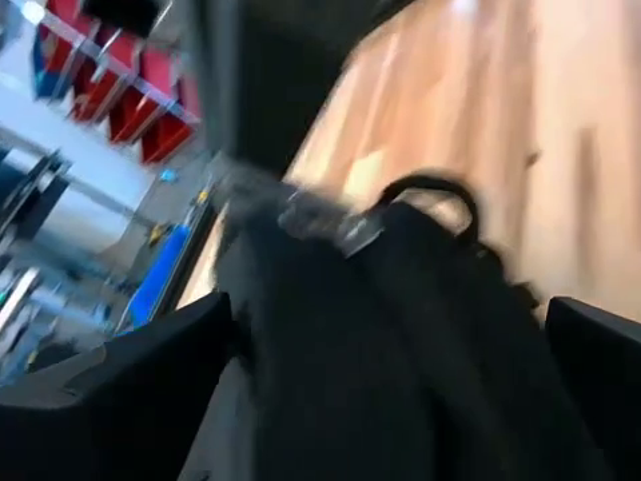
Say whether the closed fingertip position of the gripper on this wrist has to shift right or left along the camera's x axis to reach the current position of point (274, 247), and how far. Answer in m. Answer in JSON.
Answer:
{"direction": "left", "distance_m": 0.028}

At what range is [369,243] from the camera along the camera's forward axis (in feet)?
0.328

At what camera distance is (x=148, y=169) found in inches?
160.59

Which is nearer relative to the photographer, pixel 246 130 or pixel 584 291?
pixel 246 130

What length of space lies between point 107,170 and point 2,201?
1.162 metres

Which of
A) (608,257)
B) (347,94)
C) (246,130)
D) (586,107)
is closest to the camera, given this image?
(246,130)

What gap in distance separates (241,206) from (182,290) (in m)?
0.476

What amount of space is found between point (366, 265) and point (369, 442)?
3.8cm

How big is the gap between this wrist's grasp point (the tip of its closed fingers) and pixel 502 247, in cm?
14.3

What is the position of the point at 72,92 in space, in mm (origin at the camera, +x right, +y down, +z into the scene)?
(-1950, -1165, 3549)

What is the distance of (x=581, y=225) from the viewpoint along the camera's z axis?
0.199 m

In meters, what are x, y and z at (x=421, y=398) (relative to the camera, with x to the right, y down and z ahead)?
(0.018, 0.029, 0.078)

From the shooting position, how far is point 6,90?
3421mm

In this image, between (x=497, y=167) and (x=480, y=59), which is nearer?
(x=497, y=167)

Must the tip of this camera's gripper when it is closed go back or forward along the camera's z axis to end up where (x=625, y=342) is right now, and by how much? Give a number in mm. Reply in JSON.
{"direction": "back", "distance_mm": 33}

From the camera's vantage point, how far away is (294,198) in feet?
0.343

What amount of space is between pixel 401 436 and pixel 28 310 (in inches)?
131.19

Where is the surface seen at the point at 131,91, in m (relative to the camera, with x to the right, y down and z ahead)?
(-1.517, -1.200, 3.597)

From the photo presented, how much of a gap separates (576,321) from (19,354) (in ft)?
10.506

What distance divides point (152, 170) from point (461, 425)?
4413mm

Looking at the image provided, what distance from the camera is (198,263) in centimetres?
55.8

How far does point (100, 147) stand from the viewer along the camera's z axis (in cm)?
382.5

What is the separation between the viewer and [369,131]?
1.335ft

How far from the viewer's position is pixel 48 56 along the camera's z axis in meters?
3.341

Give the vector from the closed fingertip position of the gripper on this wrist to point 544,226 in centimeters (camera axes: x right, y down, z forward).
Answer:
(9.6, -2.7, 10.5)

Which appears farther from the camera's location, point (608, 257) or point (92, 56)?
point (92, 56)

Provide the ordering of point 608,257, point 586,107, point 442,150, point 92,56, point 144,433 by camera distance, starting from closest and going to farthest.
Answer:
point 144,433, point 608,257, point 586,107, point 442,150, point 92,56
